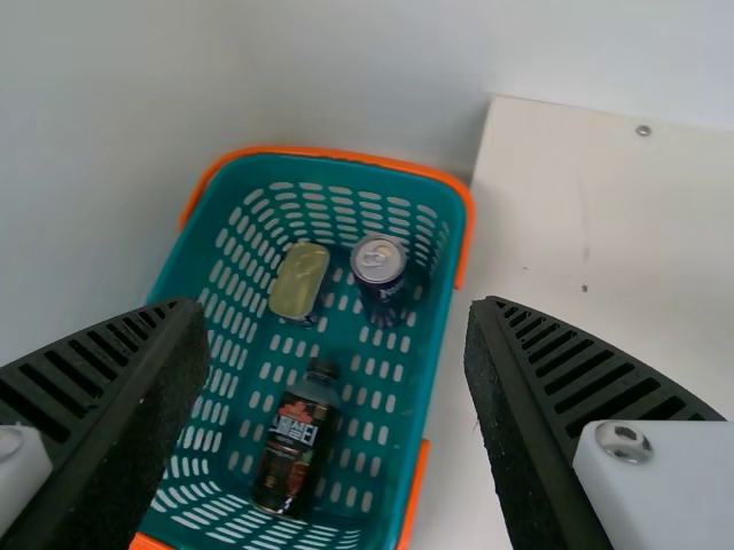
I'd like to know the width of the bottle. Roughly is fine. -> 3 inches
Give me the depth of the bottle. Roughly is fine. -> 18 inches
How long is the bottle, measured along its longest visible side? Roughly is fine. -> 6 inches
